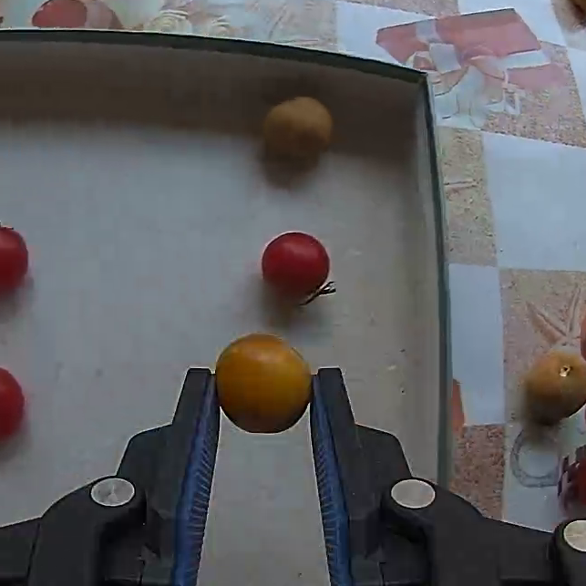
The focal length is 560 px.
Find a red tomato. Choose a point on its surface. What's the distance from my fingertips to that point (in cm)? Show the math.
Where the fingertips would meet: at (264, 387), depth ≈ 13.1 cm
Red tomato: at (294, 262), depth ≈ 18.4 cm
Forward = object depth - fingertip depth = 18.4 - 13.1 = 5.3 cm
Right of the fingertips ≈ 1.0 cm
Down from the fingertips ≈ -2.8 cm
Straight-line distance = sqrt(forward^2 + right^2 + down^2) = sqrt(5.3^2 + 1.0^2 + (-2.8)^2) = 6.1 cm
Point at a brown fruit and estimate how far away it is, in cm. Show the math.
Pixel: (297, 129)
Edges: (262, 128), (332, 128)
Span in the image = 332 - 262 = 70 px
Physical span ≈ 2.6 cm
Distance = focal length * physical span / span in the image = 560 * 2.6 / 70 = 20.8 cm
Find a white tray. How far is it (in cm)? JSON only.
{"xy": [63, 461], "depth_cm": 17.1}
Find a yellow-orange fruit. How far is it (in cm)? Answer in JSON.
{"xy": [262, 382], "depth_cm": 11.1}
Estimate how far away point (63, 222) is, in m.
0.199
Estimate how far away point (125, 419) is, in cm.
17.9
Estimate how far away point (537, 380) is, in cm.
18.9
